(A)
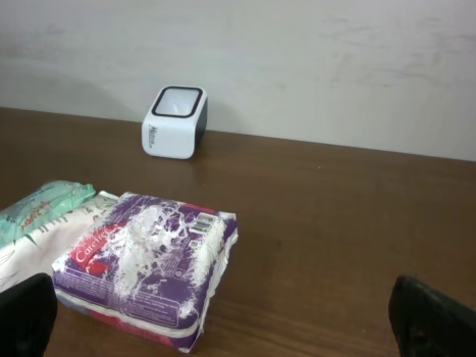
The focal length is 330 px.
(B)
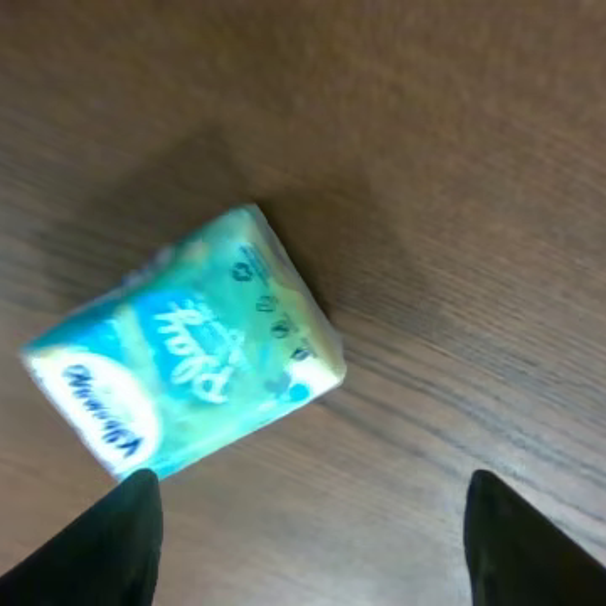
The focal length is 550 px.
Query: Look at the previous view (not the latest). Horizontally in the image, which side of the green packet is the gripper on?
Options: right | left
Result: right
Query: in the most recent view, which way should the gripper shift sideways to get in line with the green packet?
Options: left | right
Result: left
